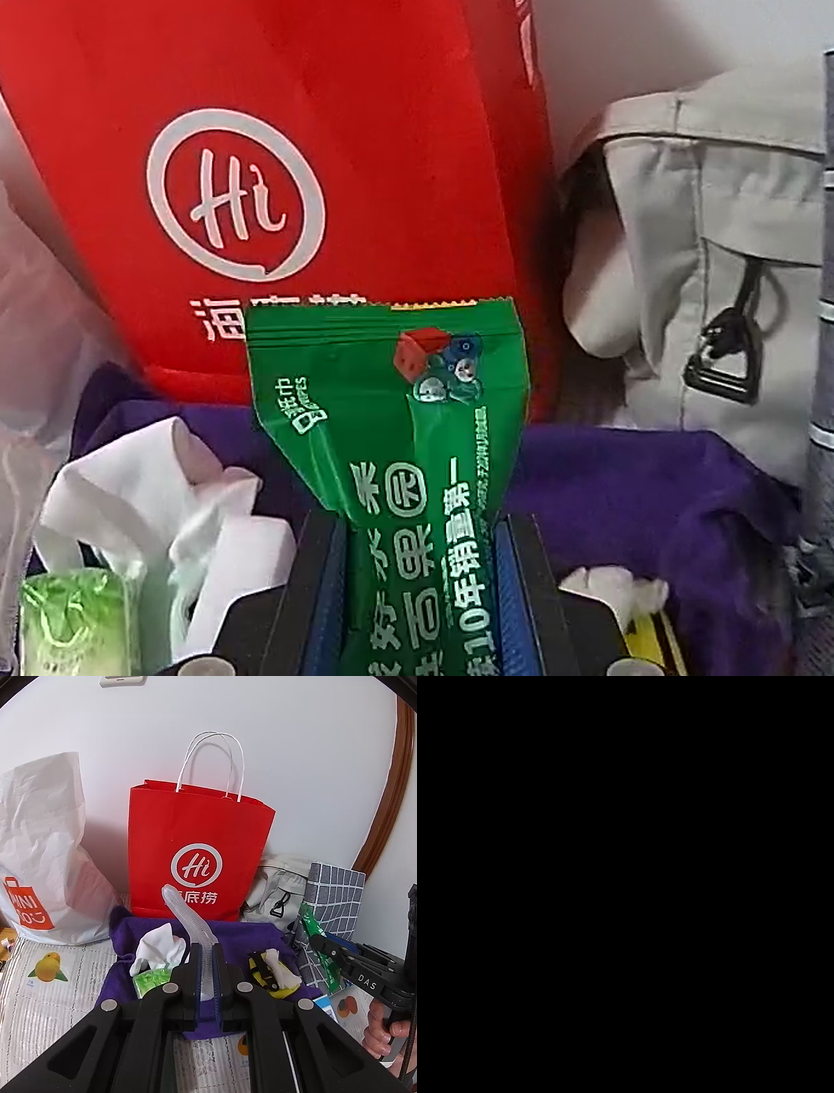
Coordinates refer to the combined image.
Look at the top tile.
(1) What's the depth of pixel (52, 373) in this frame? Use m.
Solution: 0.398
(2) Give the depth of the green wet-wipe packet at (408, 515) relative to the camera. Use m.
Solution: 0.122
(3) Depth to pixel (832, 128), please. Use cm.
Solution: 20.0
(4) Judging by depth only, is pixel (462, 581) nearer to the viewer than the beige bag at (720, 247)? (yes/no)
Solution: Yes.
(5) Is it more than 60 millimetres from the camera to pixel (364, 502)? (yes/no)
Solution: Yes.
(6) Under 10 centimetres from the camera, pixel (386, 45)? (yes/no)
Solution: No.
